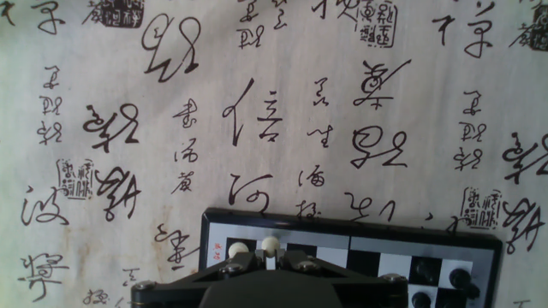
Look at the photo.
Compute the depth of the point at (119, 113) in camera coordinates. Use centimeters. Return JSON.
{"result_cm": 28.6}
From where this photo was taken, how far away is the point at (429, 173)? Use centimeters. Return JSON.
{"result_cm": 28.7}
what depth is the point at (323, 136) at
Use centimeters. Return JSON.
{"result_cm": 28.5}
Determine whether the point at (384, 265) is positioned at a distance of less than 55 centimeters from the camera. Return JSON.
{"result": true}
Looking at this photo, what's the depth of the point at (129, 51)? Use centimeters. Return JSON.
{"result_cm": 27.8}
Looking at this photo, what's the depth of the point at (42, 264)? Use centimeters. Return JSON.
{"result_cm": 30.6}
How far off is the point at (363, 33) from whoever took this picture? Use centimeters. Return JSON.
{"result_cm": 27.3}
